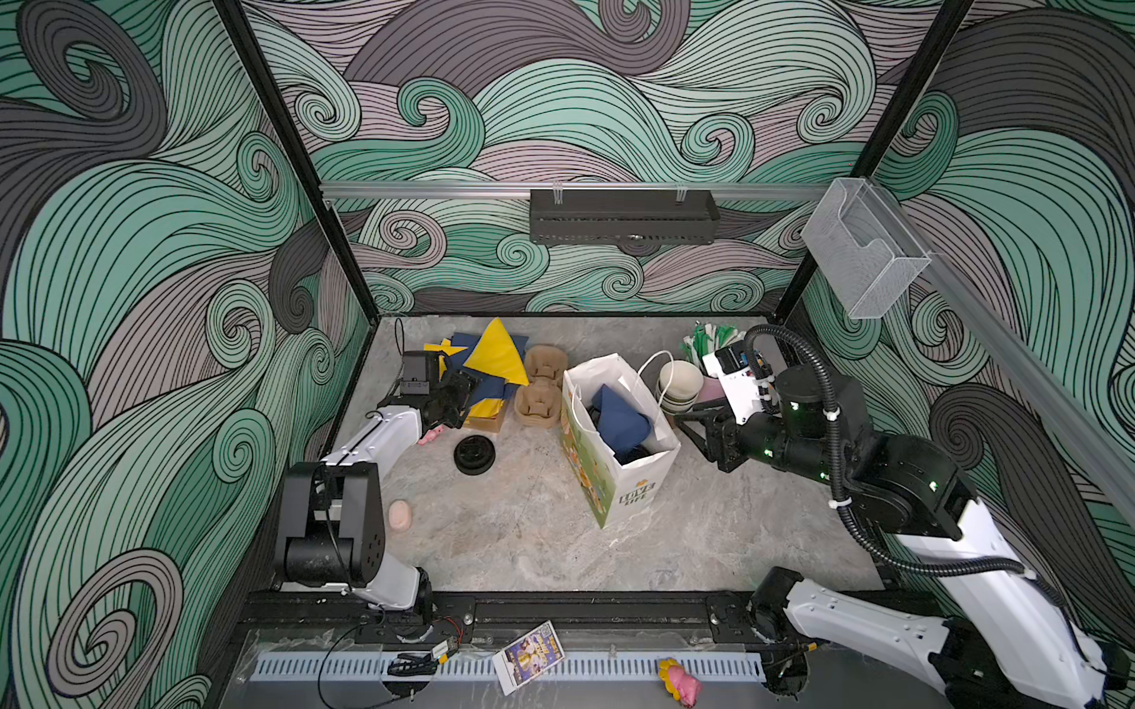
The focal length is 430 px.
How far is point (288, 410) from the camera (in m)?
0.896
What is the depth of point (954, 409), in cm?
73.9
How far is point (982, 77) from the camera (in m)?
0.691
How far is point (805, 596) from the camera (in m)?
0.622
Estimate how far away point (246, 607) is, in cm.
76.7
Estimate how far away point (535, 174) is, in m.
0.966
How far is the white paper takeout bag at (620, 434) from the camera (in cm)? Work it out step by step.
Edge pixels: (614, 353), (626, 515)
Actual size ~ 29.7 cm
Size in the image = sqrt((626 - 614)**2 + (515 - 353)**2) = 162 px
Depth = focal length * actual size / size in the image = 430 * 29.7 / 162 = 78.8 cm
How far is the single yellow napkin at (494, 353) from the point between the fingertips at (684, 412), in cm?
57.0
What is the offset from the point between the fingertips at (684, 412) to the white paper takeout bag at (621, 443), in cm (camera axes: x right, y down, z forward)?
-6.6, 7.7, 15.5
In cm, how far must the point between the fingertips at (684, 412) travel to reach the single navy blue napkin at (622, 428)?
18.8
